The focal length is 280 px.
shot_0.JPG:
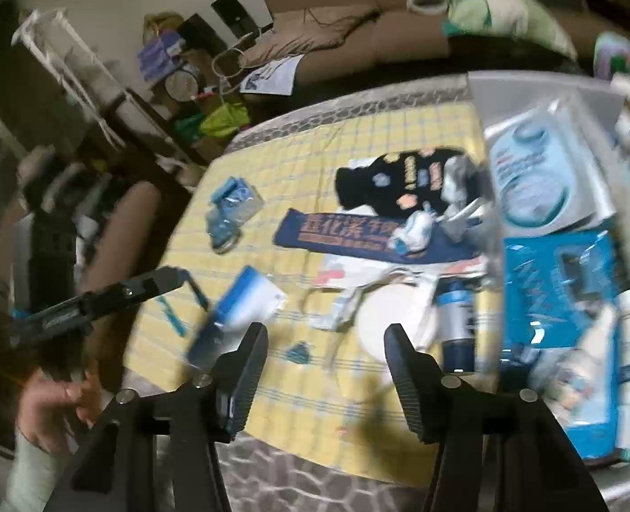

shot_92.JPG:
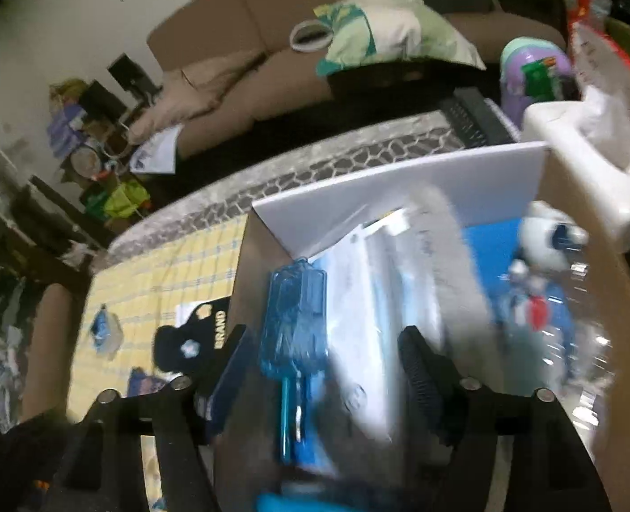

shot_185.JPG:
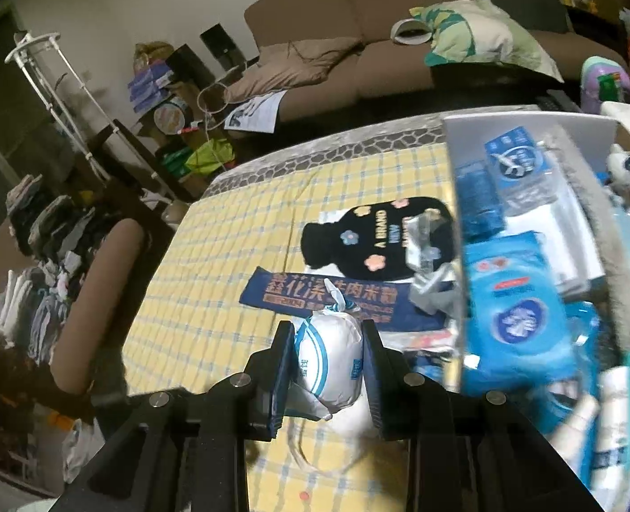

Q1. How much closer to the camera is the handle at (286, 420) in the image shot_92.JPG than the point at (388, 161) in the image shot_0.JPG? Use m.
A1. 0.17 m

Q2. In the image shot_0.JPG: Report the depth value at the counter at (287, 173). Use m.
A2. approx. 0.47 m

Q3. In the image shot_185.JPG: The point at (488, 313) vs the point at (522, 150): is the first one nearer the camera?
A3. yep

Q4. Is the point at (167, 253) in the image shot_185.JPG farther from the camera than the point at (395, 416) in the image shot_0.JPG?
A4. yep

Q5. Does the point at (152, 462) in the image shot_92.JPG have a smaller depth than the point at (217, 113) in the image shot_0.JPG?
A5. yep

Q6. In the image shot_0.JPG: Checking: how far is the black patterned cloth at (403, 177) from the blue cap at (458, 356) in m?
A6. approx. 0.22 m

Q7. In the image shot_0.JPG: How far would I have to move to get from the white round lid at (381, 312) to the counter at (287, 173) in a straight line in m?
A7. approx. 0.31 m

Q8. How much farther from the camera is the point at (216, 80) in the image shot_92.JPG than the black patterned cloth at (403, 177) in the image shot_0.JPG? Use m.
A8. 0.51 m

